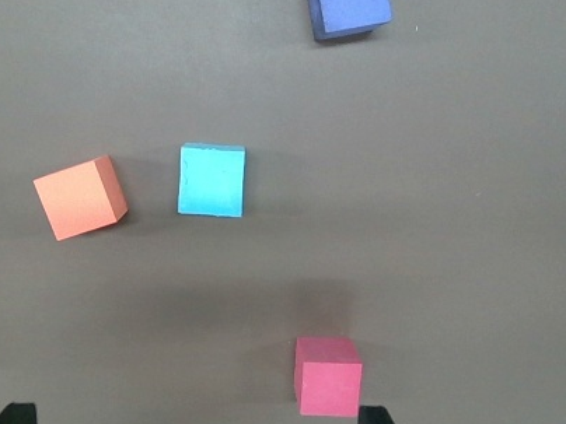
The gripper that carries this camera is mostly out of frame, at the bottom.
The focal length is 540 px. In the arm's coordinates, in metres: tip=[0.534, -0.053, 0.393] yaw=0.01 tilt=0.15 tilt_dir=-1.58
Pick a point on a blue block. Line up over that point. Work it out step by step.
Blue block: at (212, 168)
Going straight down, the gripper lands at: (223, 195)
Error right in the image ≈ -0.009 m
Error up in the image ≈ 0.024 m
Image right, in the arm's axes = (cos(yaw), sin(yaw)) = (cos(0.01), sin(0.01)) = (1.000, 0.010)
Image up, in the arm's axes = (-sin(yaw), cos(yaw)) = (-0.010, 1.000)
Move = error right × image right + error up × image up = -0.009 × (1.000, 0.010) + 0.024 × (-0.010, 1.000) = (-0.009, 0.024) m
Goal = tip + move = (0.534, -0.053) + (-0.009, 0.024) = (0.525, -0.029) m
Length of the move = √((-0.009)² + 0.024²) = 0.026 m
Already lined up (within 0.02 m)? 0.026 ≥ 0.02, so no
